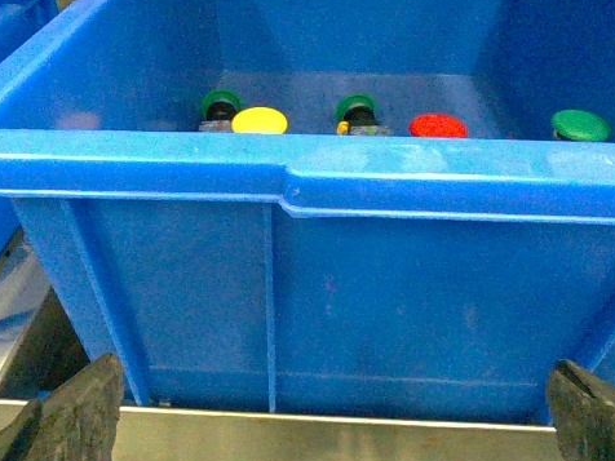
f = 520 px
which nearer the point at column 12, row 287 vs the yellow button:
The point at column 12, row 287
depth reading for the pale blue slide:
Not in frame
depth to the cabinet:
Not in frame
